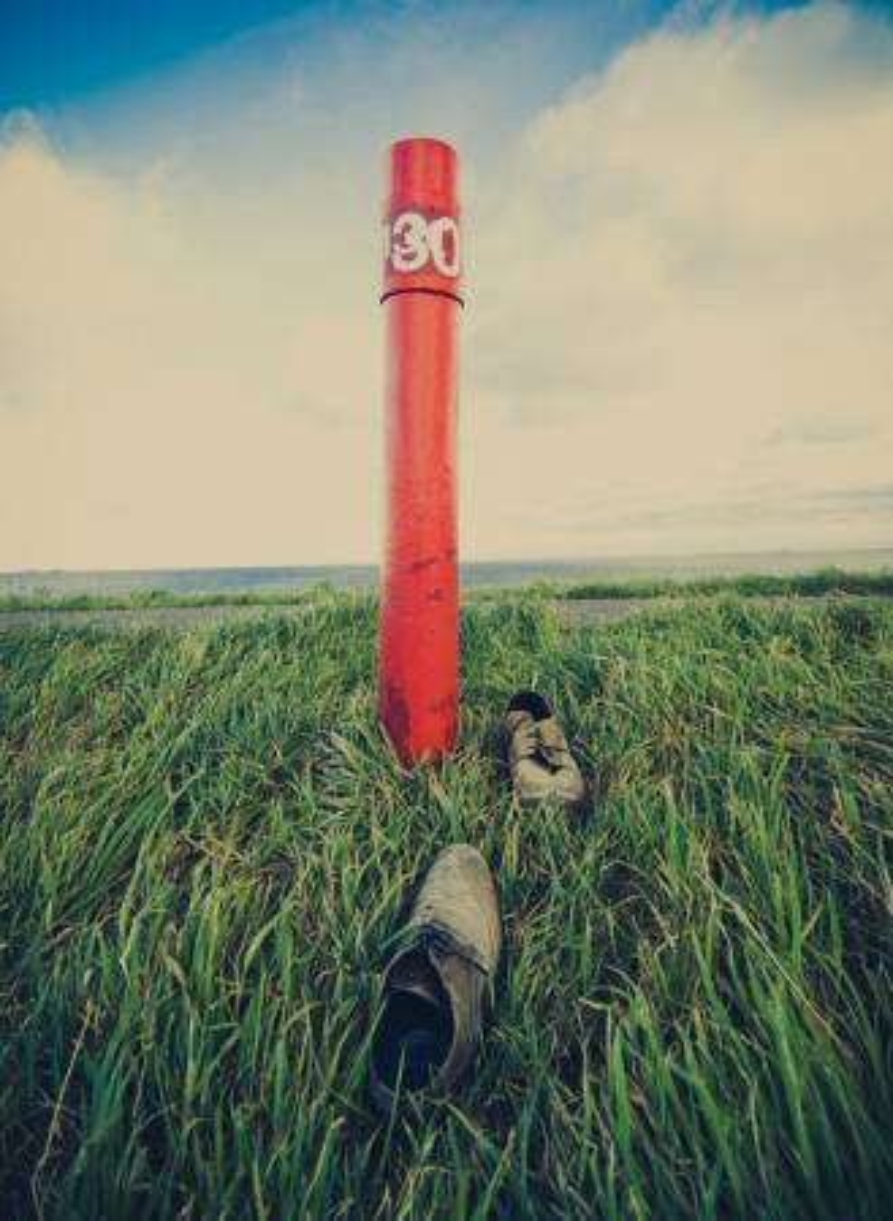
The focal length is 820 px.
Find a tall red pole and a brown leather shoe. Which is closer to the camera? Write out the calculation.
Tall red pole: at (422, 454), depth: about 106.8 cm
Brown leather shoe: at (438, 980), depth: about 77.9 cm
Compare the depths: 77.9 < 106.8
Closer: brown leather shoe
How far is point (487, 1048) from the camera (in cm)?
74.6
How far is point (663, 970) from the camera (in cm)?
75.6
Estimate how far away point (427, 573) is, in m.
1.086
